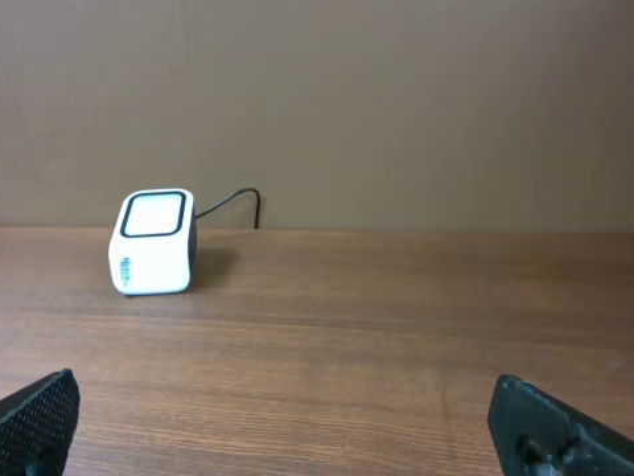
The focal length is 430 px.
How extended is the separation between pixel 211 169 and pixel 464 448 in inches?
18.38

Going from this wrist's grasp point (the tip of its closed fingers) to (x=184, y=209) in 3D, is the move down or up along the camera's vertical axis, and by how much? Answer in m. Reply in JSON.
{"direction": "up", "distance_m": 0.069}

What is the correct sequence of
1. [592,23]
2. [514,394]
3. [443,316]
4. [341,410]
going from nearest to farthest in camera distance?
[514,394]
[341,410]
[443,316]
[592,23]

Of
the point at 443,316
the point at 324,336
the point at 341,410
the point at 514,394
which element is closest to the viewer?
the point at 514,394

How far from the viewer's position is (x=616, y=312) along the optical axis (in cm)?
44.9

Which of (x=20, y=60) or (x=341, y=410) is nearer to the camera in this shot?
(x=341, y=410)

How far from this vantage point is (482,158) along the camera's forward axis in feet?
1.906

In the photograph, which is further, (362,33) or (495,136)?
(495,136)

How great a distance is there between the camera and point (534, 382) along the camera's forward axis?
35.9 centimetres

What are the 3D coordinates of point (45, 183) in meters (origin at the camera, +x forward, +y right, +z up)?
(0.635, -0.425, 0.086)

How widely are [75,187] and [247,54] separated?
0.339m

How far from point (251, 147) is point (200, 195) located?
0.361ft

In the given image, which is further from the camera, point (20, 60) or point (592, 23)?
point (20, 60)

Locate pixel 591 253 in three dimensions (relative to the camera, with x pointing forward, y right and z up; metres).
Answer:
(0.567, 0.345, -0.019)

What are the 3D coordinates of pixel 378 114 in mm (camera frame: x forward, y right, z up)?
(563, 78, 160)

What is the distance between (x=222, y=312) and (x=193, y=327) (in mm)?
36

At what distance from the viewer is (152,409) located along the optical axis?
32.7 cm

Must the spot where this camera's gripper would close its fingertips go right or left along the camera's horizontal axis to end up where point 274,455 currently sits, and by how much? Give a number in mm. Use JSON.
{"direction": "left", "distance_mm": 22}

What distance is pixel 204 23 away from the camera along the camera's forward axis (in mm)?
524

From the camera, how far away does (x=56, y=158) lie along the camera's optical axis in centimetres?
61.5

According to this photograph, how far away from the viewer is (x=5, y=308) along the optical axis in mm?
452

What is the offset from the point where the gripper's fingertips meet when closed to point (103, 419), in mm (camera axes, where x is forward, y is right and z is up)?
(222, -157, -106)

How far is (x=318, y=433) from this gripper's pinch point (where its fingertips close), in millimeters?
242

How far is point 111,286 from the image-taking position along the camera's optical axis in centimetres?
49.6

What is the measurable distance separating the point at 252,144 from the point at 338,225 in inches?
6.70

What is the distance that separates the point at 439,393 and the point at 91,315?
13.93 inches

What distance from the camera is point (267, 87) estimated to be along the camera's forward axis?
1.821ft
